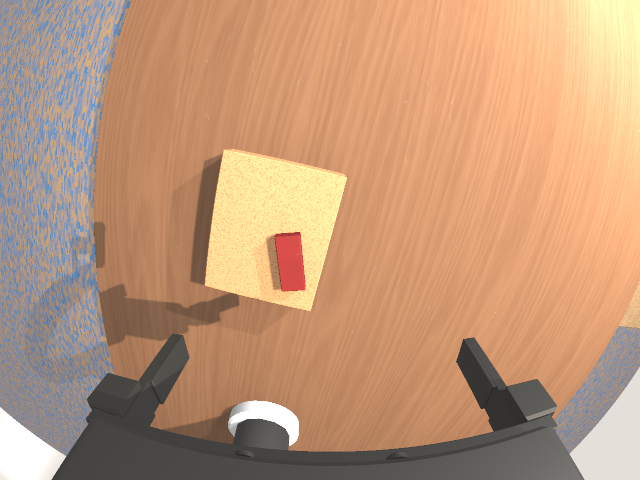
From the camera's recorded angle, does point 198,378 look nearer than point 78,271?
Yes

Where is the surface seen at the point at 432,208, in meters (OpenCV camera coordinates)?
(0.097, -0.027, 0.237)

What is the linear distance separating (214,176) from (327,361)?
21.2cm

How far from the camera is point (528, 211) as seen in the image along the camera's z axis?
0.238 m

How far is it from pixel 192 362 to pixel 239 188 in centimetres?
21.6

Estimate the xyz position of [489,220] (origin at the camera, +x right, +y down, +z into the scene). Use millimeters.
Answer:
(159, -18, 241)

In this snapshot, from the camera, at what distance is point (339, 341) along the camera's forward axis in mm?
279

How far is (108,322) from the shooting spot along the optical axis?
27.6cm

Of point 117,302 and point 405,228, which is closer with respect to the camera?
point 405,228

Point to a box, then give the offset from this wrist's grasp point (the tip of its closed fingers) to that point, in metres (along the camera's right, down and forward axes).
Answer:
[264, 213], offset (-0.041, -0.063, 0.104)

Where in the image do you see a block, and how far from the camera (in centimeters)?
(290, 261), 20.8 centimeters

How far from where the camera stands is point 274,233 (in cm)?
21.2

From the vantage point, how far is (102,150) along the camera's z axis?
21.5cm

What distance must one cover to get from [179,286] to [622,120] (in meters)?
0.555

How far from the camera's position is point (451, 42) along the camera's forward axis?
0.191 meters

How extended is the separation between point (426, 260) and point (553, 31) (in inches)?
11.30

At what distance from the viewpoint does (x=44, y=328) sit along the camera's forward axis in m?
1.449

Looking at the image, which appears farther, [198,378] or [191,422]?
[191,422]

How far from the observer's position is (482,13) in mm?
179
